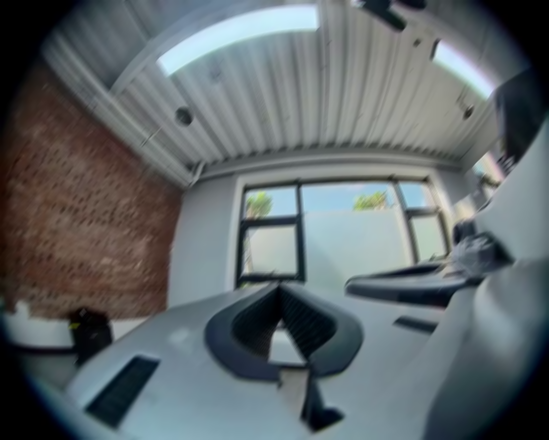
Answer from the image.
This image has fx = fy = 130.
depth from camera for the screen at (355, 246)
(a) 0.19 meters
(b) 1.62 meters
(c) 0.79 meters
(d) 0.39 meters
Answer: (b)
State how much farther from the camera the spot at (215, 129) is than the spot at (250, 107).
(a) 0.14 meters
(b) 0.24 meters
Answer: (b)
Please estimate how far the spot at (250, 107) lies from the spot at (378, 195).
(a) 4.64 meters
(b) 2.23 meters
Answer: (b)
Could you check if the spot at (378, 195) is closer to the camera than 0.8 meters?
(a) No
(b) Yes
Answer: (a)
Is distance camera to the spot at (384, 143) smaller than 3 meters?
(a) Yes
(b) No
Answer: (a)
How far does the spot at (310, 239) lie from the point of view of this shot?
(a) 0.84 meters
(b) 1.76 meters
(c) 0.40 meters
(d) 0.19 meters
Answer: (b)
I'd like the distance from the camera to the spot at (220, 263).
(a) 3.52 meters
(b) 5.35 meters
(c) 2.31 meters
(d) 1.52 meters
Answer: (d)
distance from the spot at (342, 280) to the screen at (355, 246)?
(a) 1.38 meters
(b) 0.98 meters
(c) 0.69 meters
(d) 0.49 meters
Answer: (d)
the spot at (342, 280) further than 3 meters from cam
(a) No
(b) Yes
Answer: (a)
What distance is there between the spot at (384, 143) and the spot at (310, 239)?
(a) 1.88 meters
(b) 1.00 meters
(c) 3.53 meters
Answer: (a)
